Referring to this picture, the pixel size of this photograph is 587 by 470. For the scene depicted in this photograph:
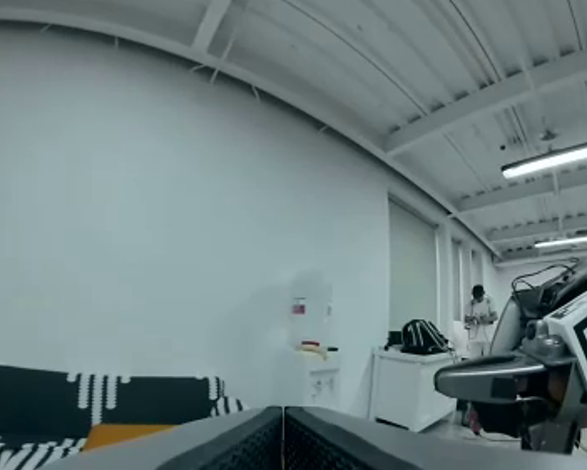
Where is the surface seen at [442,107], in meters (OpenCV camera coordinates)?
(1.330, -1.186, 2.062)

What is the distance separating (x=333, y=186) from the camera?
2.21m

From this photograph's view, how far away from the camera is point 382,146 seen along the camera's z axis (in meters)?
2.50

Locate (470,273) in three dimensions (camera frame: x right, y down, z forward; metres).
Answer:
(3.252, 0.598, 4.088)

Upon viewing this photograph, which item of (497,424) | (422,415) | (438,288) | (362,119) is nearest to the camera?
(497,424)

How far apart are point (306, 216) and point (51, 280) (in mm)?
1661

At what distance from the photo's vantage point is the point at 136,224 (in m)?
1.23

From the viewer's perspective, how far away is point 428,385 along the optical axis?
1.67 m

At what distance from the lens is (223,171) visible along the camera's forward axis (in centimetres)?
162.5

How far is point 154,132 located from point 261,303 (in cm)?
125.9

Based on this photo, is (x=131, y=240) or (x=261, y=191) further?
(x=261, y=191)

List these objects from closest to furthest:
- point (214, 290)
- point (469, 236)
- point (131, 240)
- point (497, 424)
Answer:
point (497, 424) < point (131, 240) < point (214, 290) < point (469, 236)

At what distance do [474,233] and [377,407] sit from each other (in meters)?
4.13

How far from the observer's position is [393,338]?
2.28m

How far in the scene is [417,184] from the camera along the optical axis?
2986 mm

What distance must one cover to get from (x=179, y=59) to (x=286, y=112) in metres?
0.94

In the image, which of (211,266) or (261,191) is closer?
(211,266)

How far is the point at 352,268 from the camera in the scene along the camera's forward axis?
2105 mm

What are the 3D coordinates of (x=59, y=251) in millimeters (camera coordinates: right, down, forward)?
(-1138, 35, 961)

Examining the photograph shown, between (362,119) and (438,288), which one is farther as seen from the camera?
(438,288)

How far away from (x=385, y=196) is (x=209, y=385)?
8.001 ft

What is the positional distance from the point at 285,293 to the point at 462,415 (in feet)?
7.50

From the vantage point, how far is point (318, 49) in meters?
1.72
